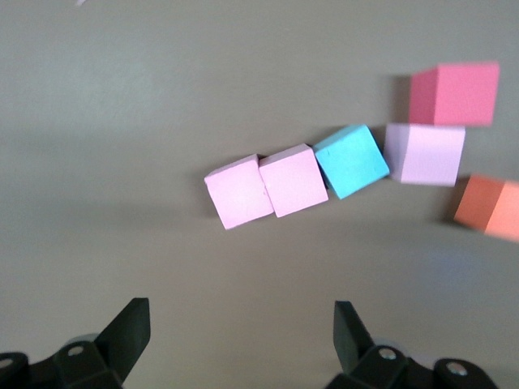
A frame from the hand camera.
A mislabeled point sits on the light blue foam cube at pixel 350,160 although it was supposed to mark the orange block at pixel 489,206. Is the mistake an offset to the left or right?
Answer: Left
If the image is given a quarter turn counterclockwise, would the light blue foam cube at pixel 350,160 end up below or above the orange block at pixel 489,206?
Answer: Below
